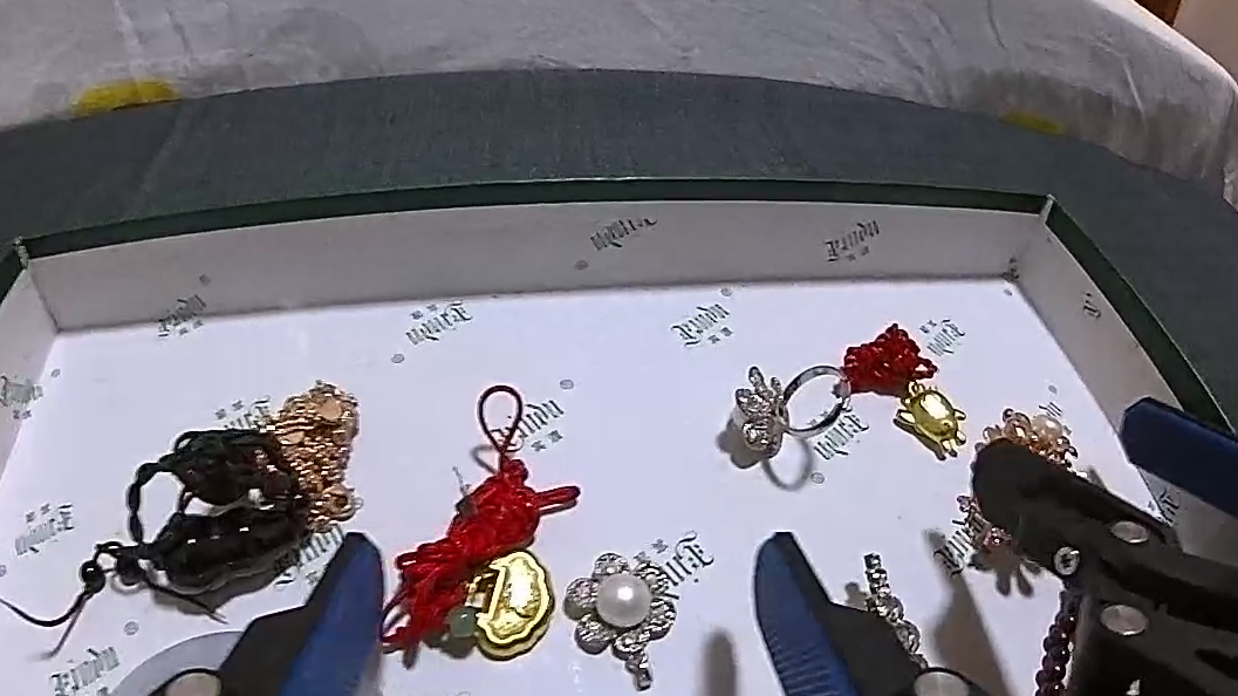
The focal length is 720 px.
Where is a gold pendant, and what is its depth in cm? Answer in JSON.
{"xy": [508, 592], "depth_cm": 13.4}
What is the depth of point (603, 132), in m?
0.303
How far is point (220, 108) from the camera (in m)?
0.324
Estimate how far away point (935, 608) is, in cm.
14.0
